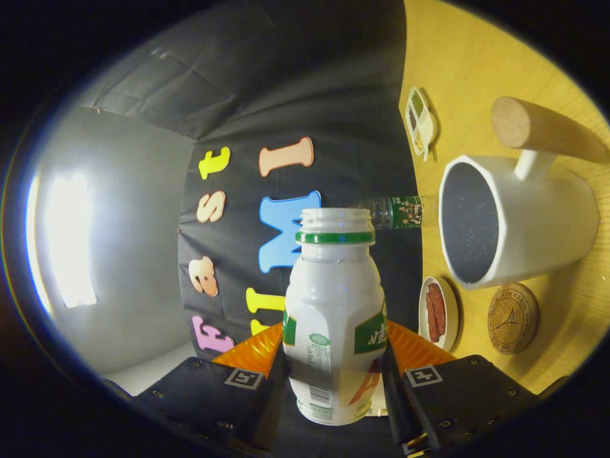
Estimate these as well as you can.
The small white dish at 438,312 or the divided white dish at 421,121, which one's closer? -> The small white dish.
What is the distance between the camera and the spot at pixel 495,259? A rough figure will do. -> Around 0.07 metres.
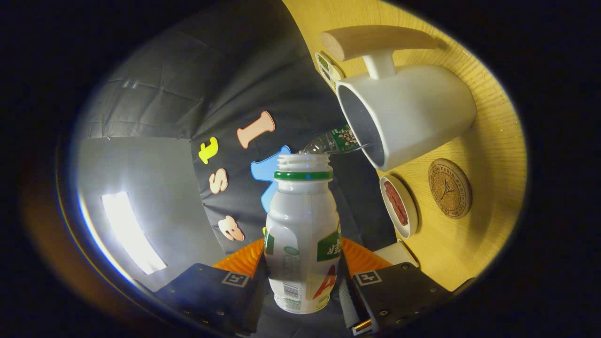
The white cup at 408,114 or the small patterned card at 329,70, which one's closer? -> The white cup.
What is the distance between the camera and the white plastic bottle at 302,235? A rough figure will do. -> Around 0.08 metres.
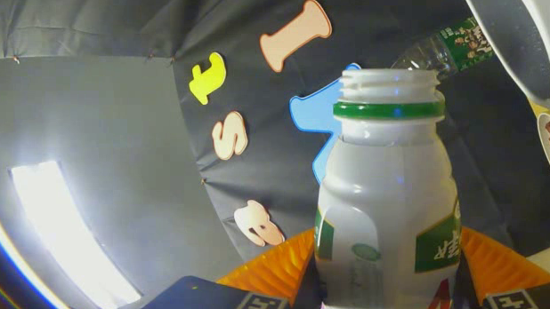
The spot at pixel 428,132 or the spot at pixel 198,111, which one's closer? -> The spot at pixel 428,132.
What is the distance between the camera and the spot at pixel 266,154? A rough figure will do. -> Around 1.11 metres.
